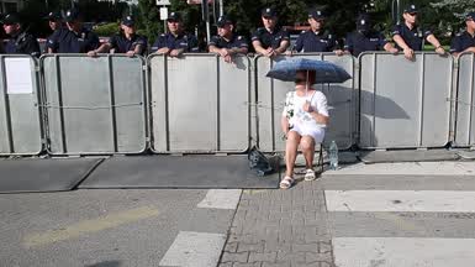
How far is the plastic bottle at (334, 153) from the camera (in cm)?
681.6
